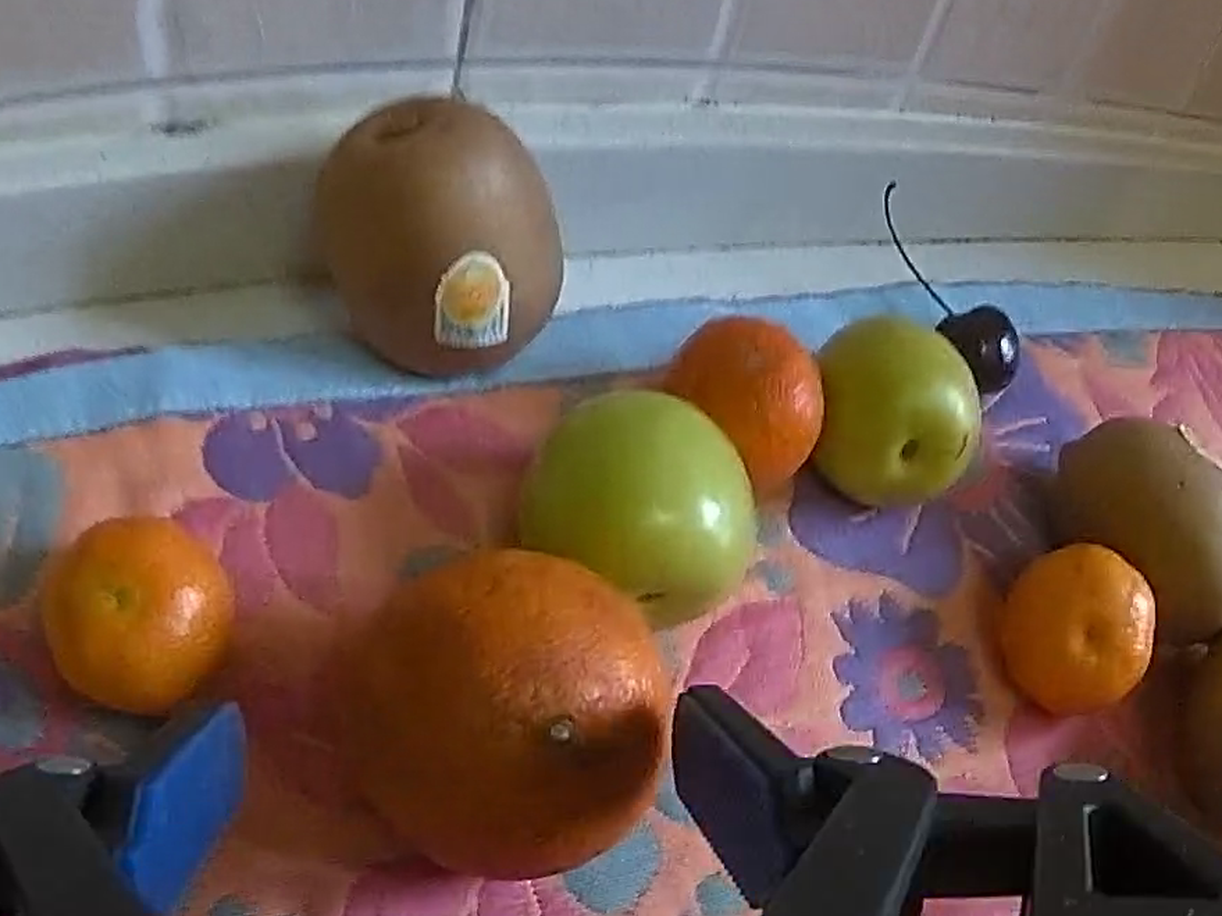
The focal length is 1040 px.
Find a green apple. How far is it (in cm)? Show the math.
Pixel: (636, 489)
Edges: (547, 439), (748, 560)
Span in pixels = sqrt((748 - 547)^2 + (560 - 439)^2) = 235 px
Actual span ≈ 4.8 cm
Depth = focal length * actual span / span in pixels = 1040 * 4.8 / 235 = 21.2 cm
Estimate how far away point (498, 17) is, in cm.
24.7
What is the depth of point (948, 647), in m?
0.23
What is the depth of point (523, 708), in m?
0.16
